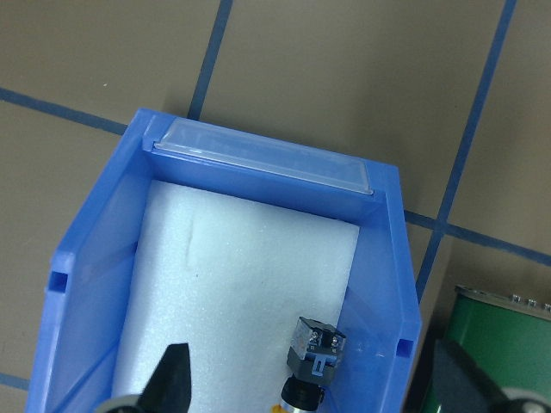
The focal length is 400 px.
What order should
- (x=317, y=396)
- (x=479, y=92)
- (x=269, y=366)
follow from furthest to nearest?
(x=479, y=92), (x=269, y=366), (x=317, y=396)

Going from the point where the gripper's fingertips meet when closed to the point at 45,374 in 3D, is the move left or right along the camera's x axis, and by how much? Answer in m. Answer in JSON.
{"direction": "left", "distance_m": 0.133}

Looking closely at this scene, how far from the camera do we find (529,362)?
0.303 metres

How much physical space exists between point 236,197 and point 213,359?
0.426 ft

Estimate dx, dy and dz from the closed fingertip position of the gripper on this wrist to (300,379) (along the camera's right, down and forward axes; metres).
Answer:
(0.004, 0.068, 0.132)

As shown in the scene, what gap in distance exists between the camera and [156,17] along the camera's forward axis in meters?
0.323

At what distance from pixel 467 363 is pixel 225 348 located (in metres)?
0.227

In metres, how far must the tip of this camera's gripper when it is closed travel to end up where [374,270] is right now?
0.125

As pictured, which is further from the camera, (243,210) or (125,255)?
(243,210)

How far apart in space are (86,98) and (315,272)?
233 mm

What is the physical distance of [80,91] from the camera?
1.060ft

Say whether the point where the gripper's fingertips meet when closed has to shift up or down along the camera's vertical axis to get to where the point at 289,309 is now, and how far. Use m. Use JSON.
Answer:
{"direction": "down", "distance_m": 0.024}

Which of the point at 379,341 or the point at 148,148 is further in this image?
the point at 148,148

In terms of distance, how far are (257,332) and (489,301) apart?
176 mm

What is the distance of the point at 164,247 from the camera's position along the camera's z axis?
0.310 meters

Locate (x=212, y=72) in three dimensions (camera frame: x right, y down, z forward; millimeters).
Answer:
(-54, -112, 330)

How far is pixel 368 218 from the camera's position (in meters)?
0.304

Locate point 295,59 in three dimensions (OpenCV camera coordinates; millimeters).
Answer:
(15, -124, 335)

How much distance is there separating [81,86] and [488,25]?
1.141ft

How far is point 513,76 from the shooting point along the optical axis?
0.350 meters

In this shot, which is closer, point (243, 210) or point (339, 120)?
point (243, 210)

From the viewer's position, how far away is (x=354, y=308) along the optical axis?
296 millimetres

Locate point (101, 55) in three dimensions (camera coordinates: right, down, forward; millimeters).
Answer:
(-143, -123, 322)

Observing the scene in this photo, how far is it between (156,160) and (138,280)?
0.097 m

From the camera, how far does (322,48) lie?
13.21 inches

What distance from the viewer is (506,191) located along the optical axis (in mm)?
358

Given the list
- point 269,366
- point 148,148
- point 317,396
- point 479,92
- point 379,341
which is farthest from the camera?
point 479,92
